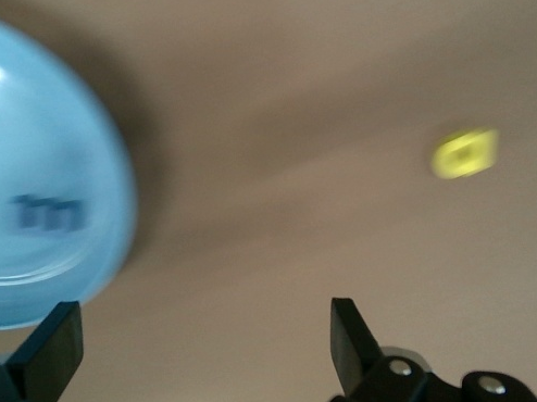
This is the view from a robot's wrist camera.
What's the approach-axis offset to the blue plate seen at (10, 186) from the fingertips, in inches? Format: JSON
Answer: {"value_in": 3.5}
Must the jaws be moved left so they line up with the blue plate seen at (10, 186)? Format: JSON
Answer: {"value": true}
